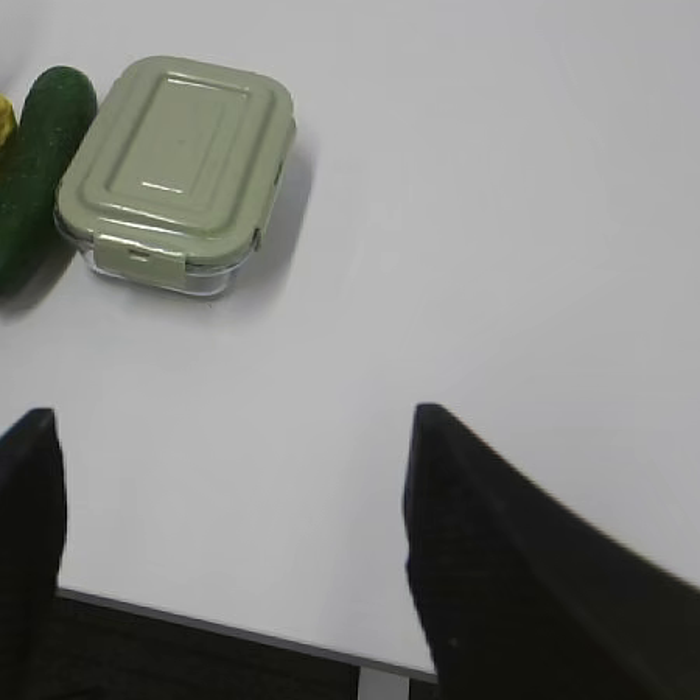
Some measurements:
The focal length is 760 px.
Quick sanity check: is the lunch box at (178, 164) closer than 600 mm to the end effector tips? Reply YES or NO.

YES

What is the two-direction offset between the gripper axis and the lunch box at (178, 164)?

22 mm left, 25 mm down

